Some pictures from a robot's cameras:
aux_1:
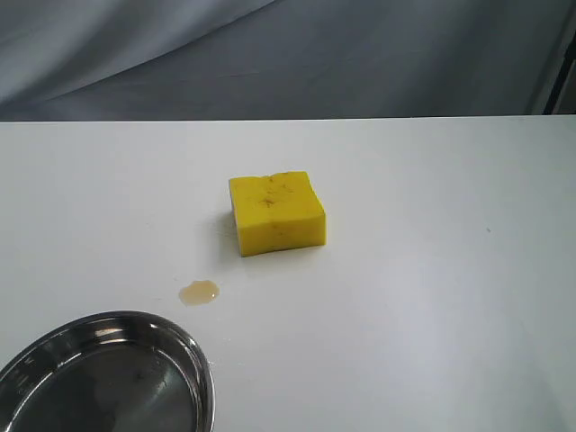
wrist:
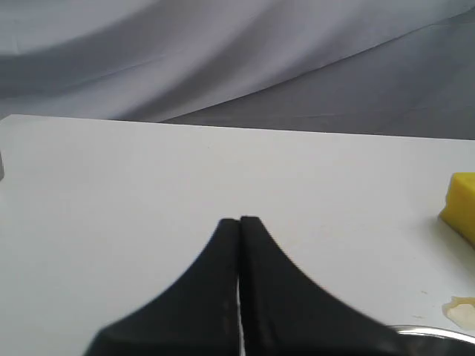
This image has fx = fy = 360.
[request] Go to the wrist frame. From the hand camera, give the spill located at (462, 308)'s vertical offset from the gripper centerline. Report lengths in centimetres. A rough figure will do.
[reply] 17 centimetres down.
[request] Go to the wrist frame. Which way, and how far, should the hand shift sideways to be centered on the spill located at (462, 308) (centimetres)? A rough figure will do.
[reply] 20 centimetres right.
